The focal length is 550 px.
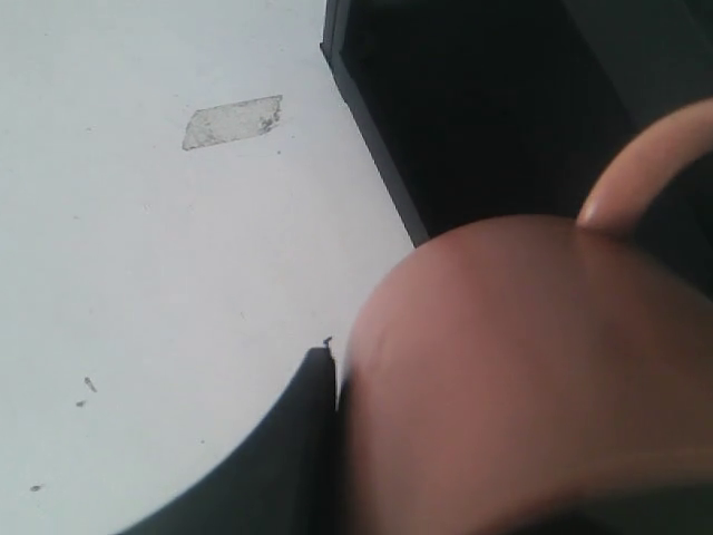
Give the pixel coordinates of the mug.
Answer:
(525, 368)

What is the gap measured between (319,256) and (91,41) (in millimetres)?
165

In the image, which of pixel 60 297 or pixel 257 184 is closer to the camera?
pixel 60 297

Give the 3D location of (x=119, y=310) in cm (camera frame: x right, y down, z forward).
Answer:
(-10.3, 2.9, 24.1)

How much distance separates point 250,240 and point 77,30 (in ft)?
0.48

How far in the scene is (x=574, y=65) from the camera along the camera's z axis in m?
0.30

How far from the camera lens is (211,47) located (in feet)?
0.97

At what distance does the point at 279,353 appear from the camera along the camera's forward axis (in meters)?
0.24

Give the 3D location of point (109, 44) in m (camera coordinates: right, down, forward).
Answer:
(-0.127, -0.103, 0.288)

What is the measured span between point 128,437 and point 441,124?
20.2 centimetres

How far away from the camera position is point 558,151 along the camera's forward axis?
28.5 cm

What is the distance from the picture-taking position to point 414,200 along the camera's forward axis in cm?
25.8

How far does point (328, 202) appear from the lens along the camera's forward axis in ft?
0.89

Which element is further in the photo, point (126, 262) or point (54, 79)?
point (54, 79)

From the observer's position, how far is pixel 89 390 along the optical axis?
0.23m

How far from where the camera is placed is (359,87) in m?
0.27

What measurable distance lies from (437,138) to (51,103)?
0.19 meters

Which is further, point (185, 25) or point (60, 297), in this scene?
point (185, 25)
